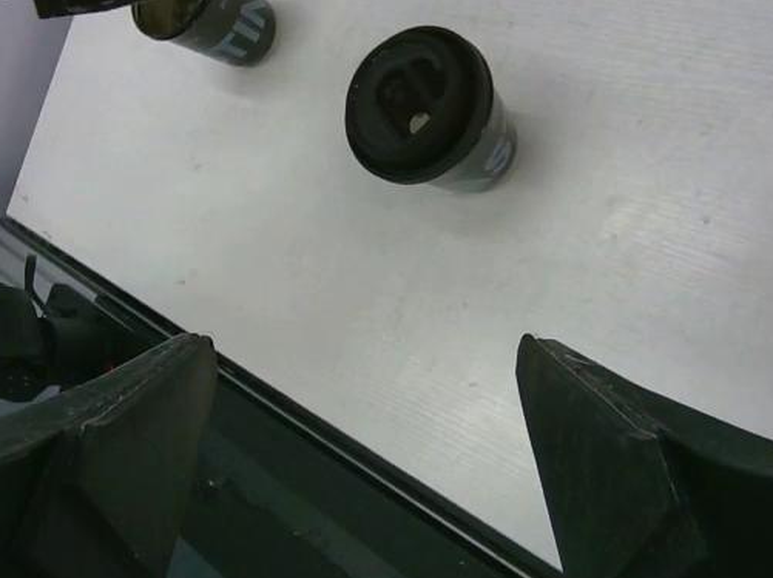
Does the end effector need a leftward or rightward shift to align with the lid at (420, 96)? Answer: right
if the hand moves 10 cm straight ahead, does it still fall short of the lid at (420, 96) Answer: yep
